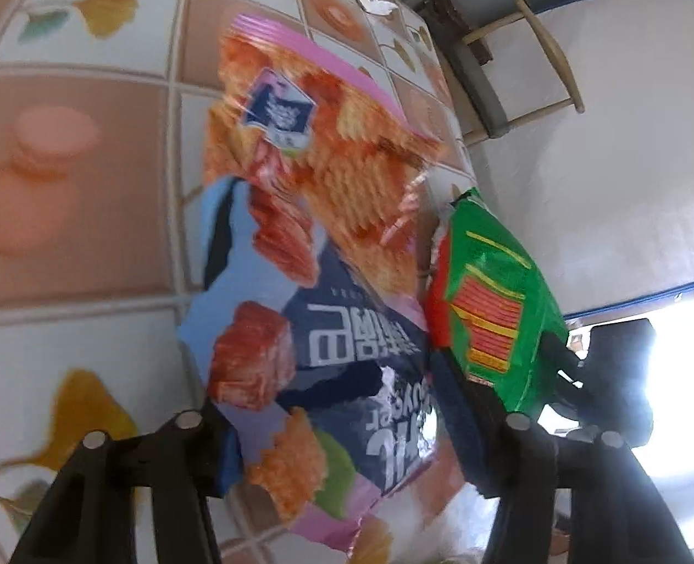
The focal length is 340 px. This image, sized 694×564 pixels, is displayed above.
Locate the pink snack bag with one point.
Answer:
(316,256)

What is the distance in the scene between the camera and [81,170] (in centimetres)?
9.8

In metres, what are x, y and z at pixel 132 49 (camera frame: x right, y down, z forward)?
(-0.110, -0.117, 0.115)

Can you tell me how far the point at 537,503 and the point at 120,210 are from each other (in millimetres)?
158

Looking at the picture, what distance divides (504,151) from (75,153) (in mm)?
1548

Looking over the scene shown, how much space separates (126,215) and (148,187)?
1.6 cm

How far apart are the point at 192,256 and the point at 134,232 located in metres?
0.027

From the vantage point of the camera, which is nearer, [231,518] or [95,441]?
[95,441]

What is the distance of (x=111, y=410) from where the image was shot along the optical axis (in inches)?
3.61

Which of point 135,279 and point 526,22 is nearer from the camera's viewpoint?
point 135,279

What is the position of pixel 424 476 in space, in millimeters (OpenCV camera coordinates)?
(51, 128, 193)

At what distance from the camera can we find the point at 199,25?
146 mm

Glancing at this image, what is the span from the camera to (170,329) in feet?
0.380

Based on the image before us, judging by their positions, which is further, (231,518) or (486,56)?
(486,56)

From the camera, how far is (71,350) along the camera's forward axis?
86 millimetres

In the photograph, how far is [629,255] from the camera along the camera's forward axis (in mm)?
977

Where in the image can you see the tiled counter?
(52, 162)

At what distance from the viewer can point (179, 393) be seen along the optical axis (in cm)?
11.2

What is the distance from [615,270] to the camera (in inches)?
40.20
